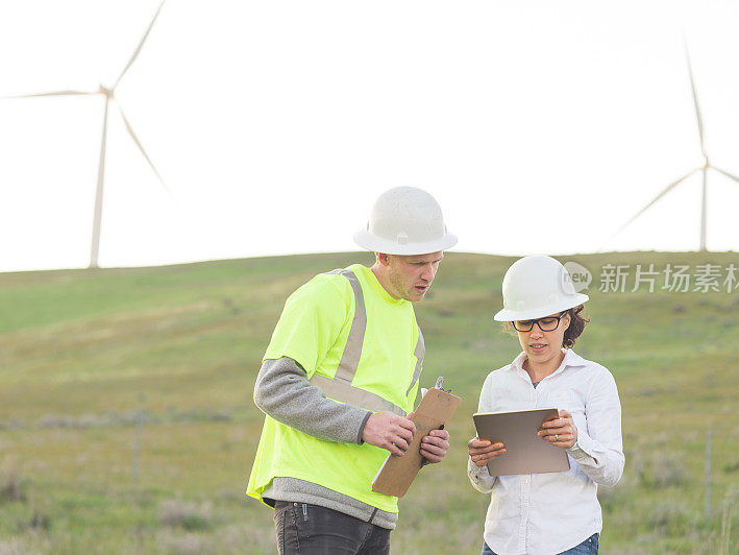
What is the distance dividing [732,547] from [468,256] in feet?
215

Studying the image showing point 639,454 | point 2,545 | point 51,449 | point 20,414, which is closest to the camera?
point 2,545

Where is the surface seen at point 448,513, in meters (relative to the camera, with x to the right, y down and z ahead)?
(1.11, 3.30, 13.65)

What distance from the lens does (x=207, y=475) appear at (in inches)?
788

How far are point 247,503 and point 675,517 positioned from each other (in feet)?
21.9

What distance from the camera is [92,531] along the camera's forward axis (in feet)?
38.4

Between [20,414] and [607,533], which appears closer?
[607,533]

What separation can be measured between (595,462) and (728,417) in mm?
24896

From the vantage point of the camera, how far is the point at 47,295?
74.5 meters

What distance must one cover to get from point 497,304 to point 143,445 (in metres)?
37.6

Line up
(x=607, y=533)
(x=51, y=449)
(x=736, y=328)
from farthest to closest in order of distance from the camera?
(x=736, y=328), (x=51, y=449), (x=607, y=533)

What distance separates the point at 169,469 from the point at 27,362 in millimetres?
37436

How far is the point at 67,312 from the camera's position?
6931 cm

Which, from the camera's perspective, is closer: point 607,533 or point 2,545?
point 2,545

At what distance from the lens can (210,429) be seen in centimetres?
2892

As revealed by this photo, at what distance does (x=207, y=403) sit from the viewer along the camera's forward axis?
37.8 metres

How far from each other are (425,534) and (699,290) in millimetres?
46021

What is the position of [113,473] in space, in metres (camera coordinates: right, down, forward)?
(-5.21, 3.97, 19.89)

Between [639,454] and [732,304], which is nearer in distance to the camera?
[639,454]

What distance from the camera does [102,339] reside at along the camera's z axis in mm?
58532

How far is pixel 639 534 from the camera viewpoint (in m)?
11.3

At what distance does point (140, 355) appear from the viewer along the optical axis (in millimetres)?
53543

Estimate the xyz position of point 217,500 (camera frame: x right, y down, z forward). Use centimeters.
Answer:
(-247, 361, 1588)
